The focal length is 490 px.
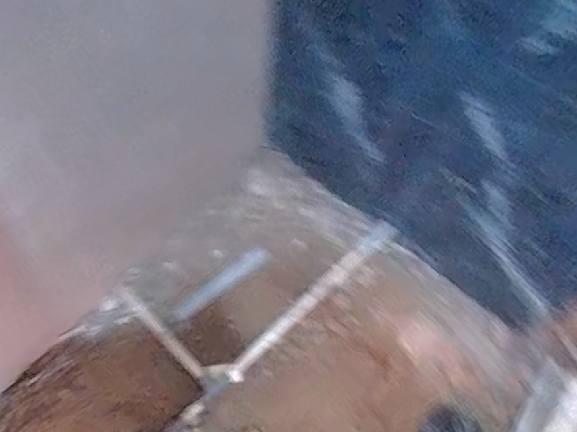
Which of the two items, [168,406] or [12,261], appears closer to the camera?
[12,261]

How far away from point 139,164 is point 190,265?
442 mm

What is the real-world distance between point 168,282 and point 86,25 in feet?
2.647

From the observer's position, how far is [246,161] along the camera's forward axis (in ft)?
4.552

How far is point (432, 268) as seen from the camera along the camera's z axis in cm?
142.9

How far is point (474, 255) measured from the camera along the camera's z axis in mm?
1362

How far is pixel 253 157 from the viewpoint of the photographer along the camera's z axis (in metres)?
1.385

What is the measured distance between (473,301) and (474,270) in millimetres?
94

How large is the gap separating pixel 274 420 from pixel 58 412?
1.877 ft

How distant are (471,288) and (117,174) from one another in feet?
3.253

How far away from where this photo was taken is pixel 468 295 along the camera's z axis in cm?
140.0

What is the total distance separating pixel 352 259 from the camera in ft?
4.817

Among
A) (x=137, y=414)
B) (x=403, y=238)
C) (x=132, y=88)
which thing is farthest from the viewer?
(x=403, y=238)

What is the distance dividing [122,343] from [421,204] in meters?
0.921

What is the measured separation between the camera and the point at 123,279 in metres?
1.400

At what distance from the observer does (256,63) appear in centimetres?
116.9

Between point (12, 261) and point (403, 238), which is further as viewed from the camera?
point (403, 238)

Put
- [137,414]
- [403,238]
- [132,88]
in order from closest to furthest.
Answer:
[132,88] < [137,414] < [403,238]

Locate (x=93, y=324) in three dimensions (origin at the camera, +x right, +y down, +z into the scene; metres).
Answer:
(-0.547, 0.305, 1.374)

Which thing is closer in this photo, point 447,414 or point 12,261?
point 12,261

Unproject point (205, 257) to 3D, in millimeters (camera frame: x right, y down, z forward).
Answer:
(-248, 124, 1459)

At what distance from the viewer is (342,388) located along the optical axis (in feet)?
4.630

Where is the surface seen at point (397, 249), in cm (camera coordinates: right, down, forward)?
(32.1, 9.8, 144.5)
